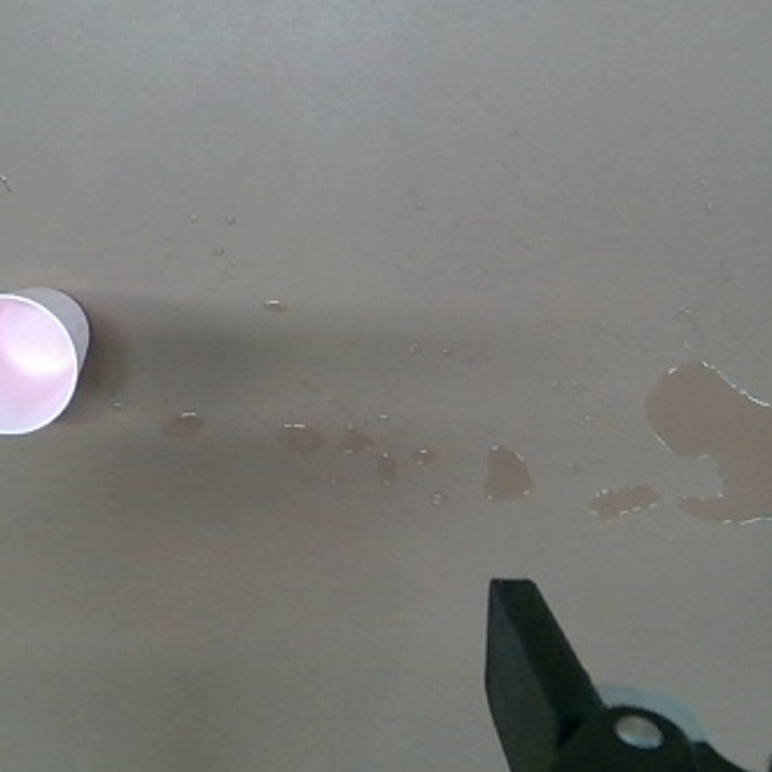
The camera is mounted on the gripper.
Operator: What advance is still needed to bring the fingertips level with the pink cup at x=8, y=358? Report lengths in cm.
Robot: 38.8 cm
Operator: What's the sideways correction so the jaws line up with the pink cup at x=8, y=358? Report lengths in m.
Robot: 0.159 m left
